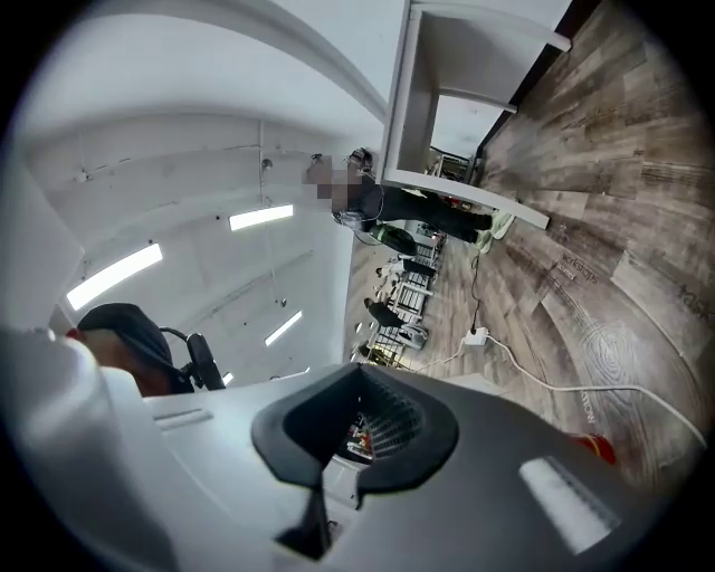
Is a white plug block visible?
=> Yes.
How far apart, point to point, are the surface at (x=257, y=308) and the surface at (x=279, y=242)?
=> 1.65 metres.
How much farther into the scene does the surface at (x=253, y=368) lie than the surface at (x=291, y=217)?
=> 0.54 metres.
